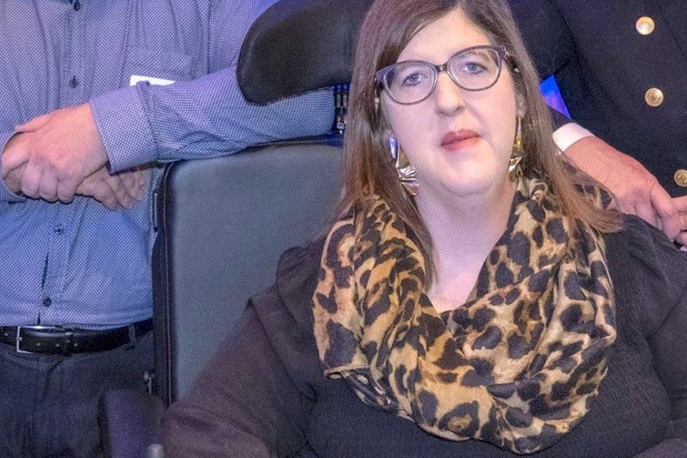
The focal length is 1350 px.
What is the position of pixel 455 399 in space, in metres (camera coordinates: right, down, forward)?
(0.16, 0.25, 2.01)

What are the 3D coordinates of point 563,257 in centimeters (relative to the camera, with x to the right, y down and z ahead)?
(33, 4, 209)

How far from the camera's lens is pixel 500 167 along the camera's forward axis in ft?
6.87

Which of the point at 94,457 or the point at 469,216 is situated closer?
the point at 469,216

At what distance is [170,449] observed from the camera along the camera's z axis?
210 centimetres

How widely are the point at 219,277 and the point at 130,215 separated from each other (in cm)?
40

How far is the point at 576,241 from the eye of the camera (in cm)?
212

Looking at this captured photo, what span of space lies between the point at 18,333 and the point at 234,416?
2.41 feet

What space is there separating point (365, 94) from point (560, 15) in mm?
565

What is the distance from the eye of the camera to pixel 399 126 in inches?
83.3

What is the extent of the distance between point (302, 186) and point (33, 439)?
30.9 inches

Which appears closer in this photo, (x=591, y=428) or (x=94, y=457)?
(x=591, y=428)

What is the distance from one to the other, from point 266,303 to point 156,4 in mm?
834

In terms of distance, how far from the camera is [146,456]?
203 centimetres

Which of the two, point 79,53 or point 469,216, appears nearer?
point 469,216

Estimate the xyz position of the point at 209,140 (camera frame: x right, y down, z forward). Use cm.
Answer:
(-25, -17, 255)

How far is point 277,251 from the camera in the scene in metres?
2.40

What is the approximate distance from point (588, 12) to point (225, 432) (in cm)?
105

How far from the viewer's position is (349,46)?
2.26 meters

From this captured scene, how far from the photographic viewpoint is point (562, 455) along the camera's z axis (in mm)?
2085

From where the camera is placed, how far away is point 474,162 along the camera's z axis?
2057 mm
